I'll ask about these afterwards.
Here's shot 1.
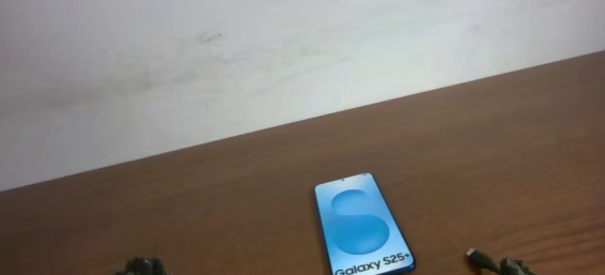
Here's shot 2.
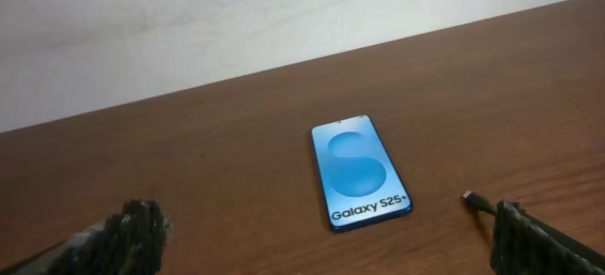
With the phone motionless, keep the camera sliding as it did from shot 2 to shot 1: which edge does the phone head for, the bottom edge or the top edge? the bottom edge
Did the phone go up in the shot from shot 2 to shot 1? no
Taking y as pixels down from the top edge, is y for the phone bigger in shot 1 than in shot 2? yes
